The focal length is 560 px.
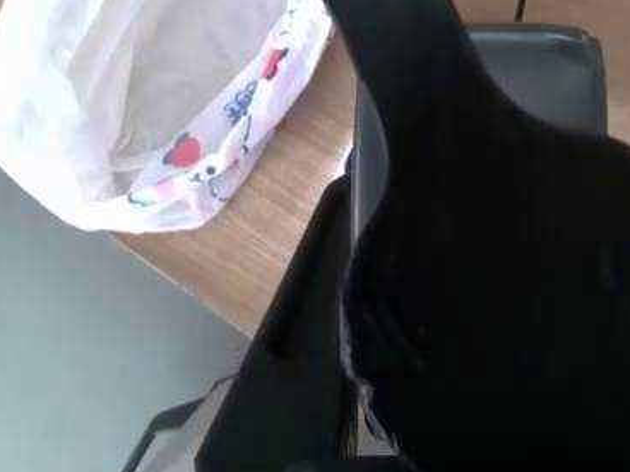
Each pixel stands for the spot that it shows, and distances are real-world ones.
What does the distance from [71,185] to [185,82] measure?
12.4 cm

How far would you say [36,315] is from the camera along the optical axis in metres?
1.282

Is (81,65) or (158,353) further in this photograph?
(158,353)

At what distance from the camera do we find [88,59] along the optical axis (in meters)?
0.450

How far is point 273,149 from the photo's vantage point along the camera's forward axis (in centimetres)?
43.4

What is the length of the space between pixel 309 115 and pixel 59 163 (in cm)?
17.4

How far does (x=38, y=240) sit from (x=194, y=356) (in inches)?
17.74

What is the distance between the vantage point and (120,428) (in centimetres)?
117.4

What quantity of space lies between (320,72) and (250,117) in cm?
9.6

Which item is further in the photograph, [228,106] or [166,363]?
[166,363]

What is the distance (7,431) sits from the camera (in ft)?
4.021

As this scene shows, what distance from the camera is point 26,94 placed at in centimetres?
40.6

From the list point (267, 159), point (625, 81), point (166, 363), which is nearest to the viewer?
point (625, 81)

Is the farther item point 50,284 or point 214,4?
point 50,284

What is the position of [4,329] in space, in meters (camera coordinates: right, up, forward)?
(-0.634, -0.193, 1.287)

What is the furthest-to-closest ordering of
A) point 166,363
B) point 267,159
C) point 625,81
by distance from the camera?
point 166,363 → point 267,159 → point 625,81

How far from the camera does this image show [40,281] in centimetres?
130.2

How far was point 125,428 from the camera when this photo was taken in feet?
3.846

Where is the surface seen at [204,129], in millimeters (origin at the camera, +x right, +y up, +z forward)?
(-82, 82, 449)

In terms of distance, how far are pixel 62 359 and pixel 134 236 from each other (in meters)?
0.909

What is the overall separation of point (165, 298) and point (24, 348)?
12.00 inches

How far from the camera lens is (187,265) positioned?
0.428m

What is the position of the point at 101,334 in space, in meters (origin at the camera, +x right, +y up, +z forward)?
(-0.427, -0.201, 1.239)
